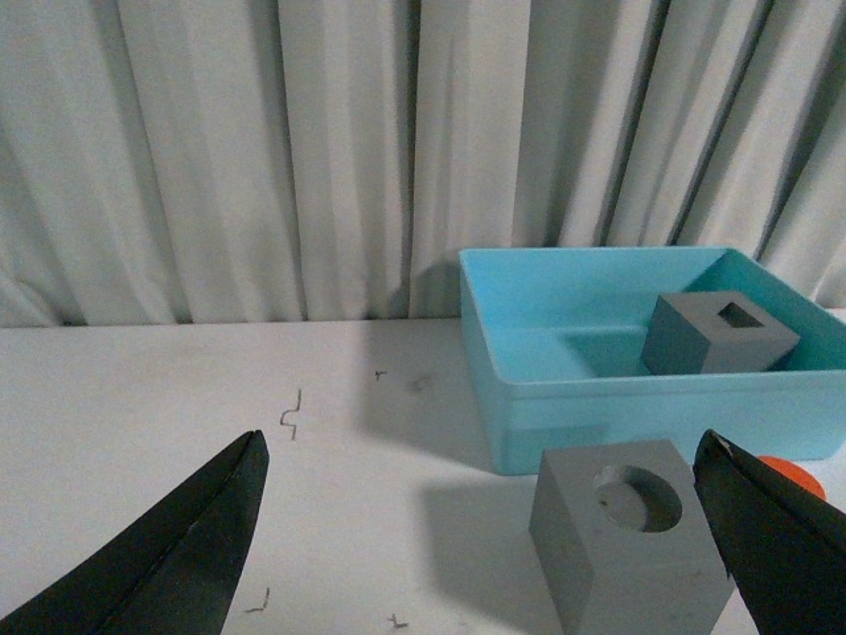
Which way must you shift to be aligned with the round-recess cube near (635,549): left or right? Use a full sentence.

From the hand's current position, the round-recess cube near (635,549) is to the right.

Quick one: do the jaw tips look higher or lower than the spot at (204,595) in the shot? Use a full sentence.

In the shot, the jaw tips appear higher than the spot at (204,595).

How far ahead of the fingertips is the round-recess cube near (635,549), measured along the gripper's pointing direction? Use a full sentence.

Moving straight along its axis, the tool tip reaches the level of the round-recess cube near (635,549) after 103 mm.

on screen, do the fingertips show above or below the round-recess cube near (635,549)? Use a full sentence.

In the camera image, the fingertips are above the round-recess cube near (635,549).

